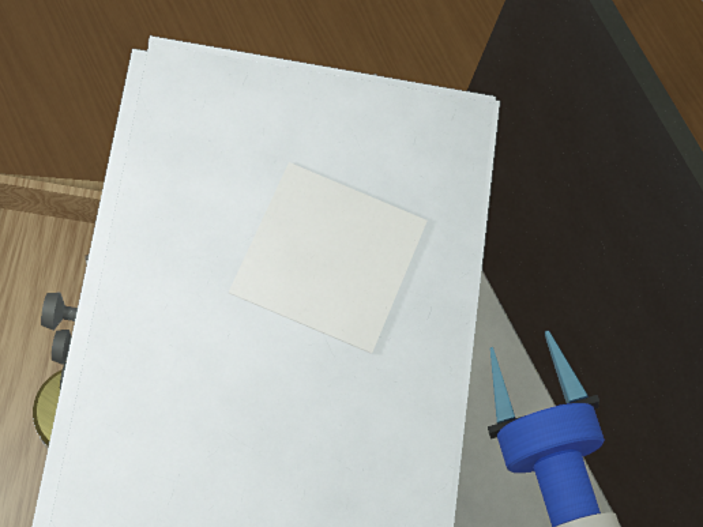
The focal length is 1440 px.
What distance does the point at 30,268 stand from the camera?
1367 mm

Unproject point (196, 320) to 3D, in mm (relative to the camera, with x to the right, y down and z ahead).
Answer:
(-106, 39, 993)

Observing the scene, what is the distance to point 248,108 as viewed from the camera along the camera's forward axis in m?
1.052

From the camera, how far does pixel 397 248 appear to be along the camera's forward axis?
1.025m

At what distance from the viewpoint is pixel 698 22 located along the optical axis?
2.640m

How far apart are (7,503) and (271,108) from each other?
18.73 inches

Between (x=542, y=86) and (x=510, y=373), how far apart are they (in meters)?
0.313

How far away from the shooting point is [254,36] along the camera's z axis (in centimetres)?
252.4

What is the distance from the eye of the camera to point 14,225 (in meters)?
1.380

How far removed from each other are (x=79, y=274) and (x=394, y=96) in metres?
0.440

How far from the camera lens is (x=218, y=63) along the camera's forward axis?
1.061 meters

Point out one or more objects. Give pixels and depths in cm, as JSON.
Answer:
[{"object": "tile", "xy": [329, 258], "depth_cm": 101.7}]

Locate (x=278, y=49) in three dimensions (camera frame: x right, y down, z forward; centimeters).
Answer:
(-12.7, -37.4, 252.1)

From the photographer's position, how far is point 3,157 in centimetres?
239.4
